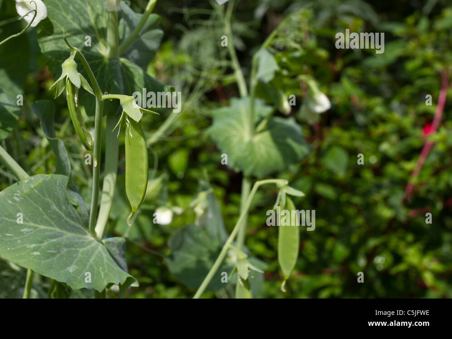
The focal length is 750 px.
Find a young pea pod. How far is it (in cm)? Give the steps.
Position in the image: (136, 164)
Endpoints: (129, 225), (133, 120)
Apparent size = √((133 − 129)² + (225 − 120)²) = 105 px
Real size ≈ 5.1 cm
Depth = focal length × real size ÷ apparent size = 750 × 5.1 ÷ 105 = 36.4 cm
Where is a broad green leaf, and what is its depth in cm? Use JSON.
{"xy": [92, 25], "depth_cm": 43.7}
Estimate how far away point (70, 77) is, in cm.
34.5
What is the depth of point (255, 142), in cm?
57.1
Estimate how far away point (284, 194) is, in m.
0.418
